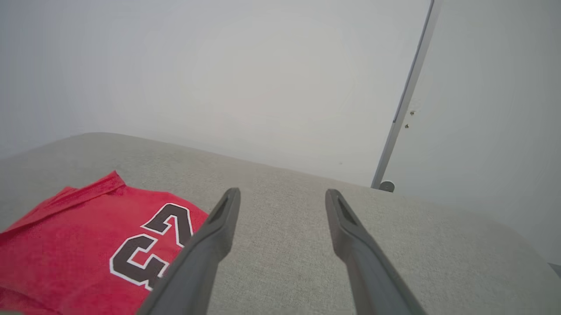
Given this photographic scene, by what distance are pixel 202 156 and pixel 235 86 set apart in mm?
219

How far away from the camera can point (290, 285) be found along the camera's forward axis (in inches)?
9.19

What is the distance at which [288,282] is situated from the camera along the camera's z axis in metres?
0.236

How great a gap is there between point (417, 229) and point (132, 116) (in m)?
0.782

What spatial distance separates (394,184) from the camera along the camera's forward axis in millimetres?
647

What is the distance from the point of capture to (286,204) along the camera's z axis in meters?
0.348

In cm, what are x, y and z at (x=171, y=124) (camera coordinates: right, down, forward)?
(-33.4, -10.1, 66.1)

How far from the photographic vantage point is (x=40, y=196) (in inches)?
12.96

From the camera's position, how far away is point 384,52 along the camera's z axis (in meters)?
0.476

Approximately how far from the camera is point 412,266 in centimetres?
26.3

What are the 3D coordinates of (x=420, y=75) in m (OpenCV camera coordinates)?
(0.342, -0.198, 0.513)

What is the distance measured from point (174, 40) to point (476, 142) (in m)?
0.839

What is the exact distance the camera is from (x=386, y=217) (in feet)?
1.140

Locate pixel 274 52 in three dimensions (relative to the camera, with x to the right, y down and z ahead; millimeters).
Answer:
(-13, -257, 526)

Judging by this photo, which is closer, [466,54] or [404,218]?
[404,218]

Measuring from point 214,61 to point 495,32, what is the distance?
2.163 ft

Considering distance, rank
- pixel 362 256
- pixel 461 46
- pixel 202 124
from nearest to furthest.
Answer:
pixel 362 256 → pixel 461 46 → pixel 202 124

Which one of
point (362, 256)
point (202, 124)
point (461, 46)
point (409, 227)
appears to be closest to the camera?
point (362, 256)

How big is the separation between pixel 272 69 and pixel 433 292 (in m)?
0.521

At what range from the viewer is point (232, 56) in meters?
0.546

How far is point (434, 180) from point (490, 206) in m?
0.205

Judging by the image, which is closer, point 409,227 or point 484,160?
point 409,227
